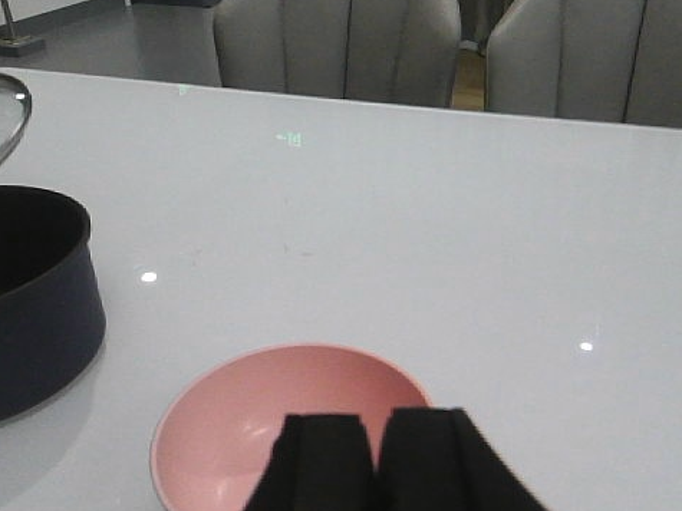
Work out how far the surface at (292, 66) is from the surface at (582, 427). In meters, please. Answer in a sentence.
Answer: The distance from the surface at (292, 66) to the surface at (582, 427) is 1.113 m.
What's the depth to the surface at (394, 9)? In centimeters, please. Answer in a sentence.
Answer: From the viewpoint of this photo, the surface at (394, 9) is 129.4 cm away.
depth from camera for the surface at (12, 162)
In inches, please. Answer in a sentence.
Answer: The surface at (12, 162) has a depth from the camera of 30.4 in.
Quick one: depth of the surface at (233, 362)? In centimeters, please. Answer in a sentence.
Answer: In this image, the depth of the surface at (233, 362) is roughly 37.2 cm.
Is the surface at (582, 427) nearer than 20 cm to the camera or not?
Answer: no
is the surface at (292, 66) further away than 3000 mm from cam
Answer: no
